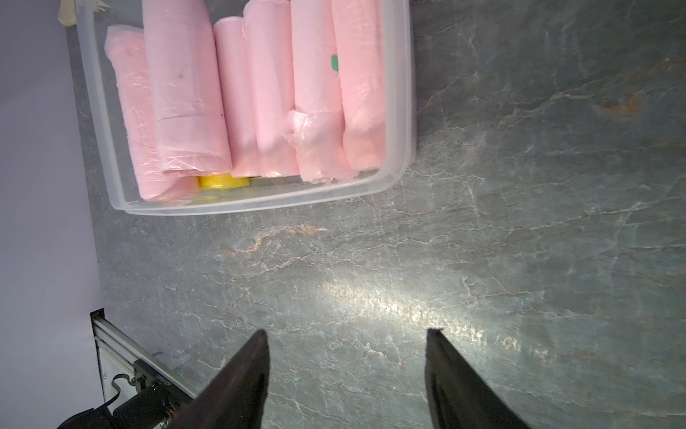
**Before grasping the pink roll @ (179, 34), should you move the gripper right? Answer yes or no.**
No.

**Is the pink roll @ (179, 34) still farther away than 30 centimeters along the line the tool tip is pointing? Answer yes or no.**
No.

